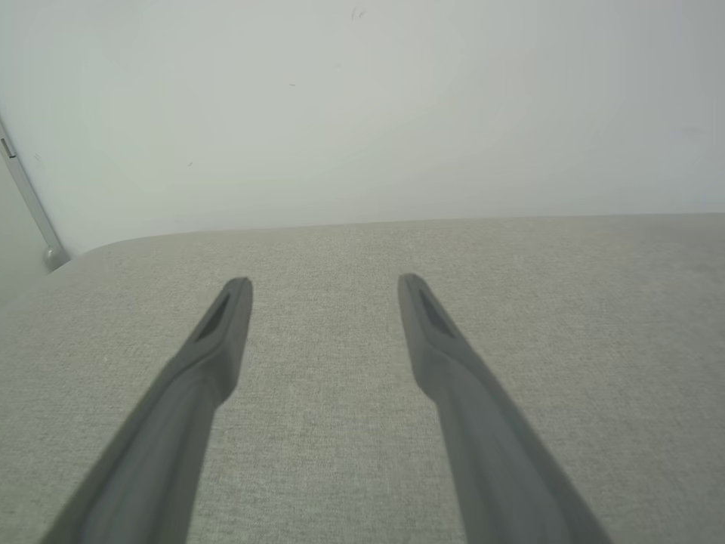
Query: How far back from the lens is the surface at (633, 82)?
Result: 57.7cm.
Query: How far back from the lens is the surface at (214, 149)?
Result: 65.5cm.
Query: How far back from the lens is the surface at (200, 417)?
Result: 7.2cm.
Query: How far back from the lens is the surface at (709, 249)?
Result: 38.5cm.
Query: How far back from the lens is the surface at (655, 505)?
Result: 19.0cm.
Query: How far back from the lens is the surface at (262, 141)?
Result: 64.4cm.
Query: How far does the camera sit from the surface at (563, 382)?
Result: 24.9cm.
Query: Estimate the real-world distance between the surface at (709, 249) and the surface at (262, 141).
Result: 63.3cm.
